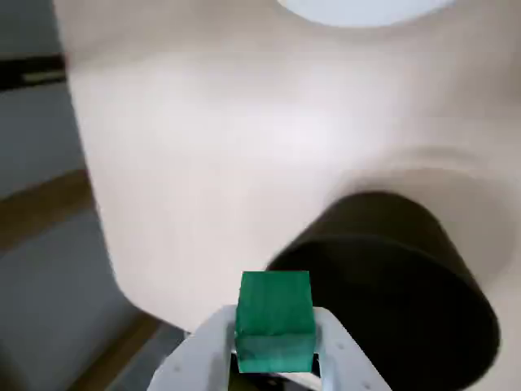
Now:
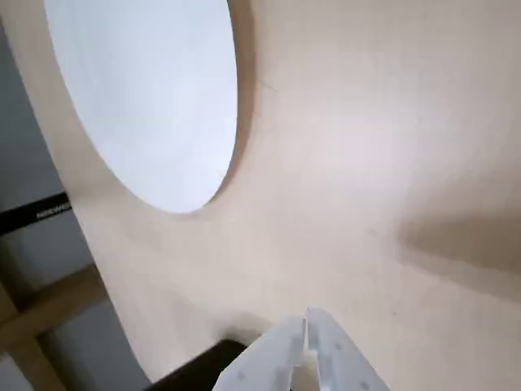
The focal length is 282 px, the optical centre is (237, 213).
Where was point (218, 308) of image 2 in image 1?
[361, 164]
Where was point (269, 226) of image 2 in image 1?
out of view
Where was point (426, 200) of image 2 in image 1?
out of view
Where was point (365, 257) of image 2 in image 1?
out of view
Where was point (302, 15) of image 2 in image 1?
out of view
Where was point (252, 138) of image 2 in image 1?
out of view
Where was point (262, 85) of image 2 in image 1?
out of view
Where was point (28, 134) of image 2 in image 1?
out of view
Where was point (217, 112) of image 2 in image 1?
out of view
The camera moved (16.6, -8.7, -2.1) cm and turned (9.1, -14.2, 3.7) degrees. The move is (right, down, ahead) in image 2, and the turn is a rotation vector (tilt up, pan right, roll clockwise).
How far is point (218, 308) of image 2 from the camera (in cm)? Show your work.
In image 1: (361, 164)
Lens distortion: small
Without the rotation = (361, 164) rotated by (-9.1, 14.2, -3.7) degrees = (451, 194)
Shift in x = 451 - 218 = 233 px
Pixels from centre = 451 - 237 = 214 px
Depth = (focal length * move right - pixels from centre * move ahead) / shift = (282 * 16.6 - 214 * (-2.1)) / 233 = (4681.2 - (-449.4)) / 233 = 5130.6 / 233 = 22.0 cm
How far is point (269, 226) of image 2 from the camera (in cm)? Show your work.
In image 1: out of view, so can't triangulate
Estimated depth ≈ 15.9 cm
